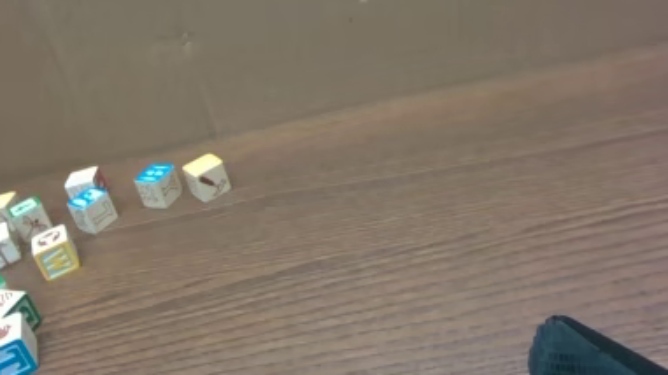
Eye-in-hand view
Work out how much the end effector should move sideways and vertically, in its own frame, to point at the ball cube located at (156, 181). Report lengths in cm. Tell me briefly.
Shift 10 cm left and 19 cm down.
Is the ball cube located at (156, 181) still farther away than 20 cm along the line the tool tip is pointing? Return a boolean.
True
